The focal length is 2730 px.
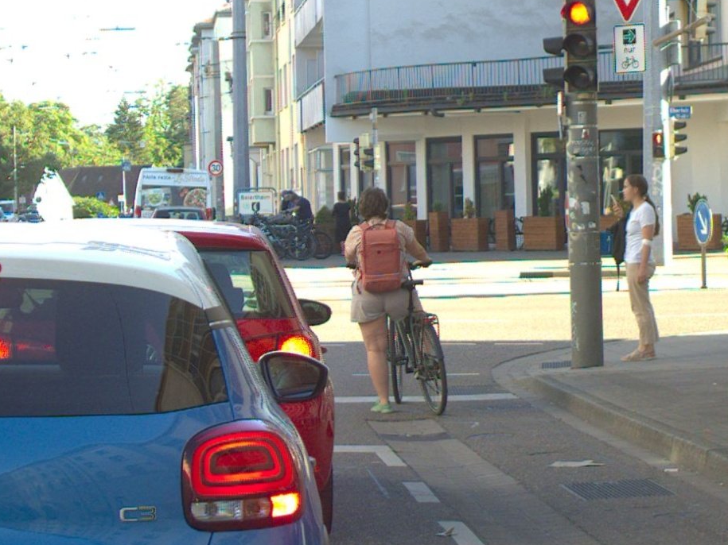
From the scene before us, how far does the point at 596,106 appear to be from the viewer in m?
69.4

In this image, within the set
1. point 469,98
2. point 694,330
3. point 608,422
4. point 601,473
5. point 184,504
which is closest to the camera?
point 184,504

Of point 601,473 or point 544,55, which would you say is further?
point 544,55

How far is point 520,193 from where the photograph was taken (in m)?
79.2

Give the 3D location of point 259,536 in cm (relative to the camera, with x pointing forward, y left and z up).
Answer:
(576, 22, -55)

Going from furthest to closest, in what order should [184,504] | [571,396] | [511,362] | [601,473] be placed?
[511,362], [571,396], [601,473], [184,504]

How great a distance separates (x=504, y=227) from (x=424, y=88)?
463cm

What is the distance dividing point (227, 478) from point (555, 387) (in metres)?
16.2

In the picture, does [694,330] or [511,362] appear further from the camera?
[694,330]

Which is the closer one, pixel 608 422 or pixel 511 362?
pixel 608 422

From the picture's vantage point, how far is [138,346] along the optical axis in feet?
18.5

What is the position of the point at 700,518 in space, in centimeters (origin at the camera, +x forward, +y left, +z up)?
(1316, -162, -118)

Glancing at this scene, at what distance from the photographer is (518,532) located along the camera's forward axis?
13.1 meters

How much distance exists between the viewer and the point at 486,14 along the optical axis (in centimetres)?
7399

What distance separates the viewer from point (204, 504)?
5.69 metres

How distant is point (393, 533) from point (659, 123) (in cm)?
5599

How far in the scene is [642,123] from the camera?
225ft

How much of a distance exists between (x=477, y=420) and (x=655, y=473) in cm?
447

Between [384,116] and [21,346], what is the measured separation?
225 ft

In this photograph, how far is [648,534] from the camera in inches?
504

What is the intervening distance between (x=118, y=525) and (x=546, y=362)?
20070mm

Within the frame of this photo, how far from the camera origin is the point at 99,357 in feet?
18.5

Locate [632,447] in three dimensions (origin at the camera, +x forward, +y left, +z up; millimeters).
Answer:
(17115, -1679, -1090)
